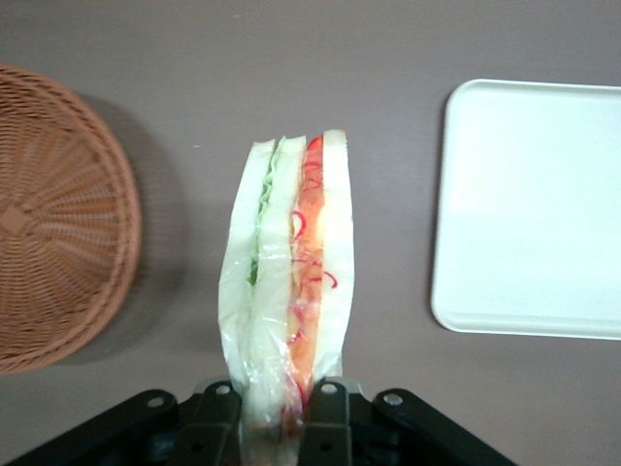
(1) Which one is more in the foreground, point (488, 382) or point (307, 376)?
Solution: point (307, 376)
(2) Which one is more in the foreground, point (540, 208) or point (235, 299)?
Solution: point (235, 299)
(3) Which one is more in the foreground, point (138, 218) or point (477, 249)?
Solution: point (138, 218)
